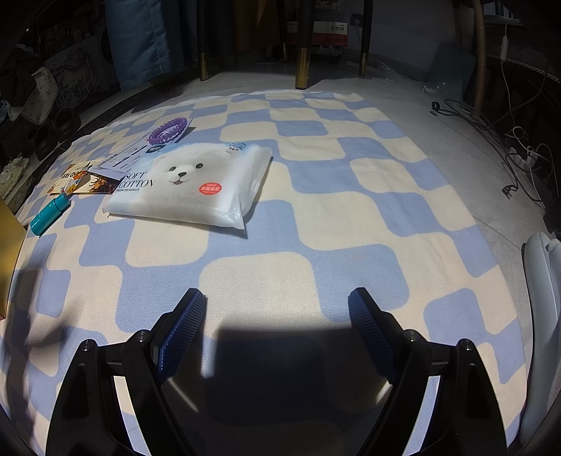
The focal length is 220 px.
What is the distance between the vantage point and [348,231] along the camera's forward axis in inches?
5.40

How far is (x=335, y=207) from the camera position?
15.0 centimetres

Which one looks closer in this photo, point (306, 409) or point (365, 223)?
point (306, 409)

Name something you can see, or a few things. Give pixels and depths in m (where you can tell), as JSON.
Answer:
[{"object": "purple spiral hair tie", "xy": [168, 129]}, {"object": "teal tube", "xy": [48, 212]}, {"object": "bear-print tissue pack", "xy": [196, 182], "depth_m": 0.140}]

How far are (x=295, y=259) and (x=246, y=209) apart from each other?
0.05 metres

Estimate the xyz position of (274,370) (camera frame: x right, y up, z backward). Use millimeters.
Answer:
(-1, -65, -91)

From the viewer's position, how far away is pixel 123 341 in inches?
3.73

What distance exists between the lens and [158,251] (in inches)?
5.16

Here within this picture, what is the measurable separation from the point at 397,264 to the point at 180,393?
146 mm

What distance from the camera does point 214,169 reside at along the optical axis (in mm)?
146

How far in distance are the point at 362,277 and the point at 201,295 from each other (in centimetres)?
9.1

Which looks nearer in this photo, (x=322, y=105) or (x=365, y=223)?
(x=365, y=223)

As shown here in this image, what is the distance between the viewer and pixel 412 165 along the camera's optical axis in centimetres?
18.7

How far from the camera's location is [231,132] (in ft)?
0.73

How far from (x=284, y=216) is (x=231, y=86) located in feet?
1.32

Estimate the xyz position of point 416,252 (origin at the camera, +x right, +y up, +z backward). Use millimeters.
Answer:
(96, -10, -126)

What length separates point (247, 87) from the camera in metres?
0.36
